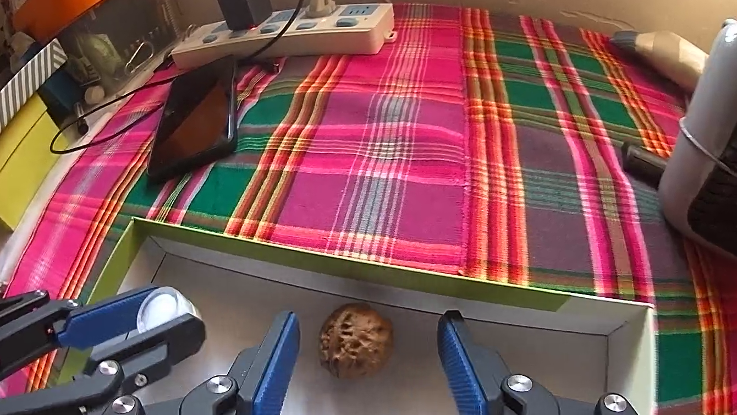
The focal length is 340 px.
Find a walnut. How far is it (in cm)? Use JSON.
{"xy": [357, 337], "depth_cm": 11.4}
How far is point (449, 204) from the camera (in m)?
0.17
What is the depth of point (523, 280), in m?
0.14
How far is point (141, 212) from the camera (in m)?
0.20
